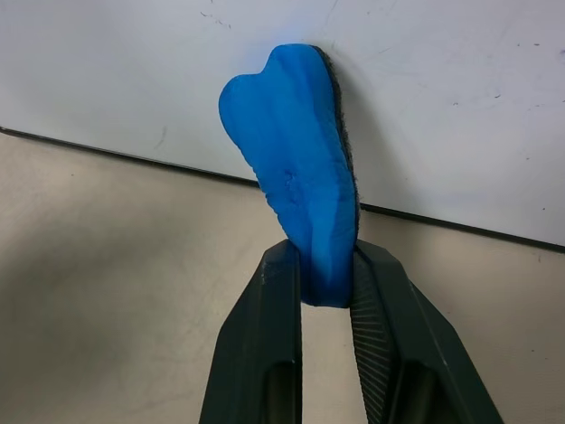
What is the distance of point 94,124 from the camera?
148mm

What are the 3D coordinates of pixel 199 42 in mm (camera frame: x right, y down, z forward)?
(-23, -47, 98)

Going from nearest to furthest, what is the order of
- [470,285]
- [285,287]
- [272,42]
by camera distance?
[285,287] → [272,42] → [470,285]

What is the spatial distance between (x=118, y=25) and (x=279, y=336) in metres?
0.094

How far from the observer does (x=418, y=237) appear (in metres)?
0.135

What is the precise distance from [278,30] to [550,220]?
11.0 centimetres

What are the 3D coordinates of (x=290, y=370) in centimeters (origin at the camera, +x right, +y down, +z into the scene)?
(0.1, 2.7, 6.0)

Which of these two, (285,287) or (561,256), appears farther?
(561,256)

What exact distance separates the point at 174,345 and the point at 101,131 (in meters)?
0.094

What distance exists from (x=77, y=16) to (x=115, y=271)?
0.296ft

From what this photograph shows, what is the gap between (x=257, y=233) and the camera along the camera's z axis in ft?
0.470

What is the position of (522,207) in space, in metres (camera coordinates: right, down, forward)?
(0.081, -0.002, 0.120)

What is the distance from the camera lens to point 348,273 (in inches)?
3.44

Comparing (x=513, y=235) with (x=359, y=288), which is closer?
(x=359, y=288)

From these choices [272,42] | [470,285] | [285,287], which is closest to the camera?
[285,287]

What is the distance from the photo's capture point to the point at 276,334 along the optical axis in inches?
2.51

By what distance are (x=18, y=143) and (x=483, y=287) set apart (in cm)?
21.2

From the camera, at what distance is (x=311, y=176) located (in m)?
0.094

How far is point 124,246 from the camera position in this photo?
0.477 ft

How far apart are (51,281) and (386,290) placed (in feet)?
0.449

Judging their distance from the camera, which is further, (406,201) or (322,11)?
(406,201)

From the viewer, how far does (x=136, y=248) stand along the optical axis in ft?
0.473

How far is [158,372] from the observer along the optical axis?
126 millimetres
